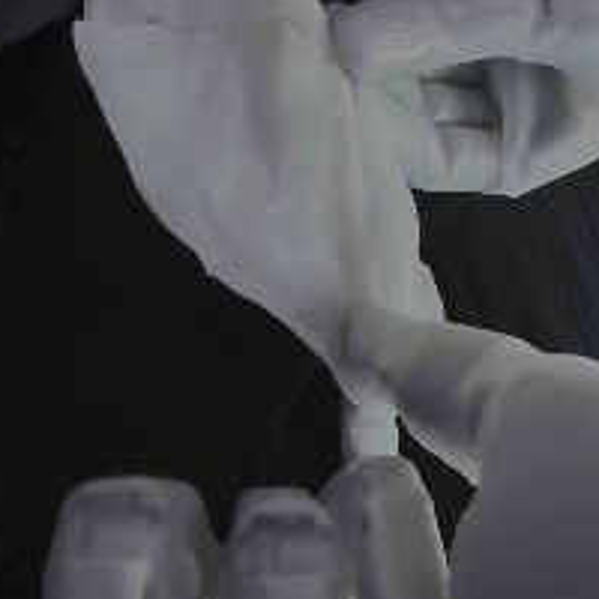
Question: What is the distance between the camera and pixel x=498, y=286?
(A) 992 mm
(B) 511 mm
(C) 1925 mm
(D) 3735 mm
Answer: (A)

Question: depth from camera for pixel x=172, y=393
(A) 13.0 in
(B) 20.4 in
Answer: (B)

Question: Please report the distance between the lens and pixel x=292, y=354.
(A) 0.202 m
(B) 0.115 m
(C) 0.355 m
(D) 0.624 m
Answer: (D)

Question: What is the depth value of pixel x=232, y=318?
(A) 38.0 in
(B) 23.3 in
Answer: (B)

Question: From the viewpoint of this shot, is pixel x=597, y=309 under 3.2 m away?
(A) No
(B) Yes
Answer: (B)

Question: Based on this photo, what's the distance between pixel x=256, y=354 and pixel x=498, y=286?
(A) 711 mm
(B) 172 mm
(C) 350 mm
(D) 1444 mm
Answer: (A)

